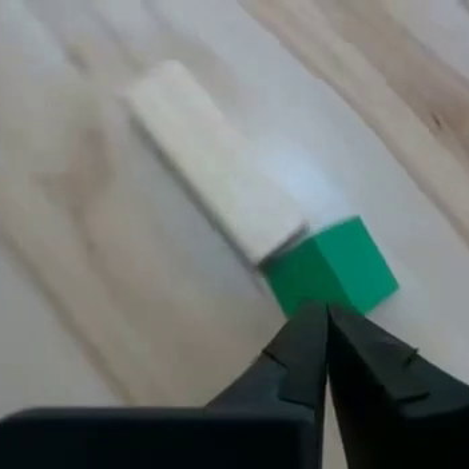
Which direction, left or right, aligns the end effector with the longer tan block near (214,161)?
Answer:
left
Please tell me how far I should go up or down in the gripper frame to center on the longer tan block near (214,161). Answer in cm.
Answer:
up 2.8 cm
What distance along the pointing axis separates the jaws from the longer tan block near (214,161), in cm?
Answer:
approximately 6.6 cm
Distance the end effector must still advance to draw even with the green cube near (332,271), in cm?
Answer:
approximately 3.4 cm
